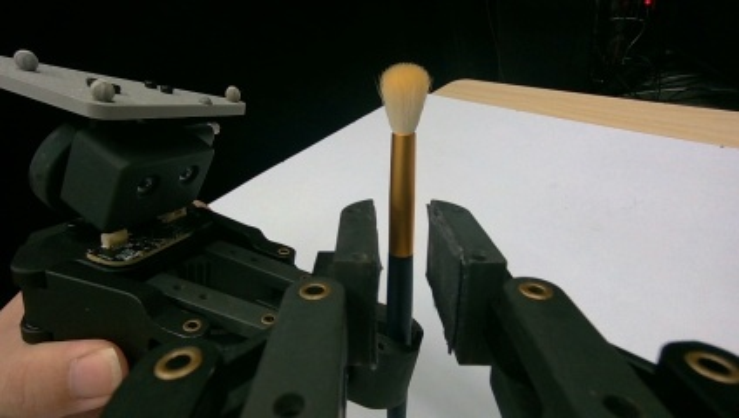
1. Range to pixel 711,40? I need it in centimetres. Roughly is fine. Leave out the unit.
151
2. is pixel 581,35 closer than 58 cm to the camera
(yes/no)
No.
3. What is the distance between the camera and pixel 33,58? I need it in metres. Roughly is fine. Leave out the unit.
0.12
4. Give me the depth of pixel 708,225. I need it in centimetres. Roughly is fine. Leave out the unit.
26
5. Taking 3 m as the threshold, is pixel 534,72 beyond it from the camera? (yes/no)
No.
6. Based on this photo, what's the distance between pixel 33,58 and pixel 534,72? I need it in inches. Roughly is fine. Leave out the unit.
65
